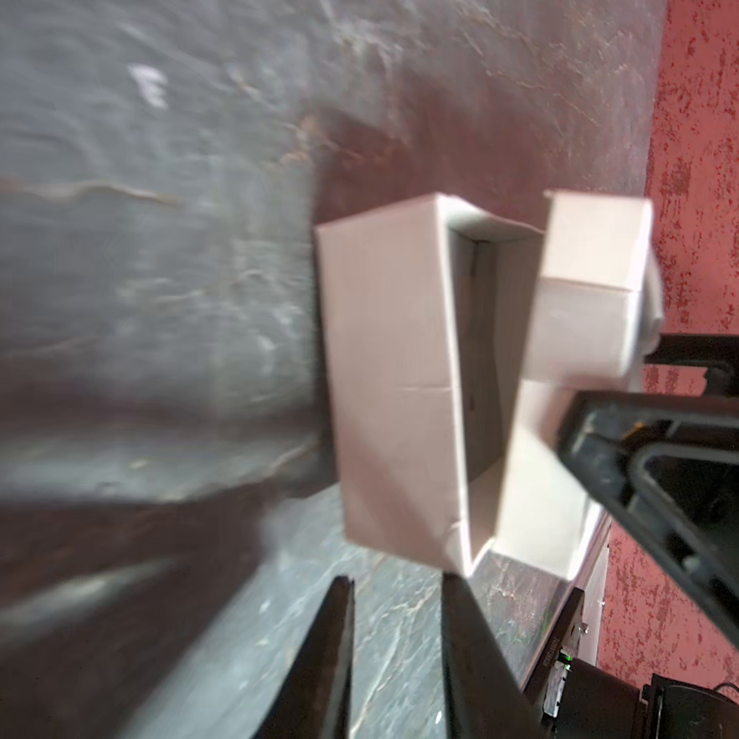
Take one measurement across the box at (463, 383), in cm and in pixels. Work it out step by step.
Actual size ≈ 6.4 cm
Endpoints: (329, 383), (623, 384)
Apparent size = sqrt((623 - 329)^2 + (384 - 383)^2) = 294 px
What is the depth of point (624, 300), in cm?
8.5
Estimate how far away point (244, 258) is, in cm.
8.8
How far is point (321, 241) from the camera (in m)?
0.10
